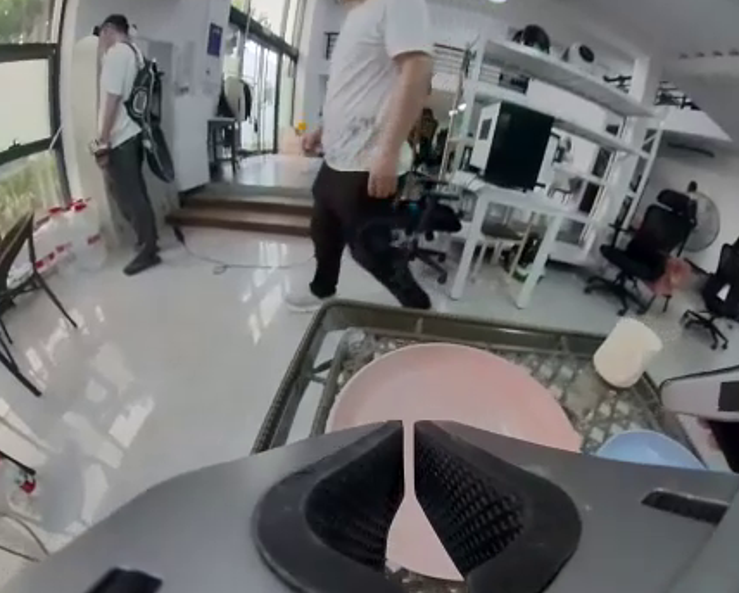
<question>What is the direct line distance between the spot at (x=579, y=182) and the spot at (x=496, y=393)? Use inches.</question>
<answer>approximately 209.5 inches</answer>
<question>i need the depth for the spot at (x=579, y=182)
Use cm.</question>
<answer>approximately 359.3 centimeters</answer>
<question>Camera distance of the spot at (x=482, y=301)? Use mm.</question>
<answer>approximately 1681 millimeters</answer>
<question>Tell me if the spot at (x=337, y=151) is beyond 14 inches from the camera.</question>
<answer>yes</answer>
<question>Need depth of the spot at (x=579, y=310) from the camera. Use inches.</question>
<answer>approximately 66.1 inches</answer>
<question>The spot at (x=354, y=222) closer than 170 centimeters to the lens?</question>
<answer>yes</answer>
